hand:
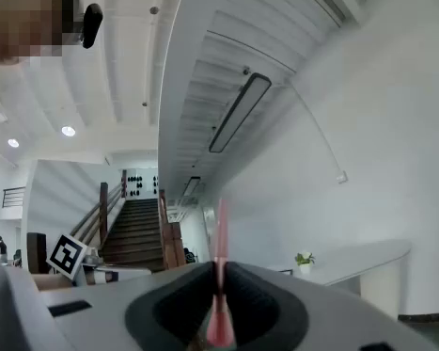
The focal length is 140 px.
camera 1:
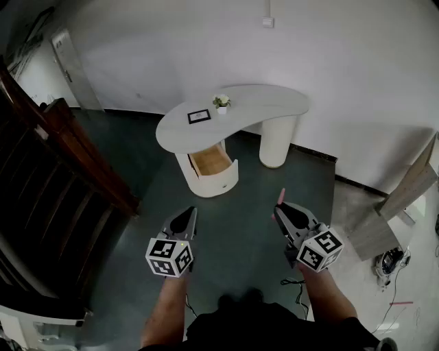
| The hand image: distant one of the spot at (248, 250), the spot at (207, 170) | the spot at (207, 170) |
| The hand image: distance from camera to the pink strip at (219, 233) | 0.4 ft |
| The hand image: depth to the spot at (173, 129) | 5.6 ft |
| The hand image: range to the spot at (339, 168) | 3.3 ft |
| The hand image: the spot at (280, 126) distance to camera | 5.5 ft |
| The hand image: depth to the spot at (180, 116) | 5.1 ft |
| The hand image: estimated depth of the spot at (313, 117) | 4.1 ft |
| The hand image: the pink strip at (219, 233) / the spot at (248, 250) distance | 8.2 ft |
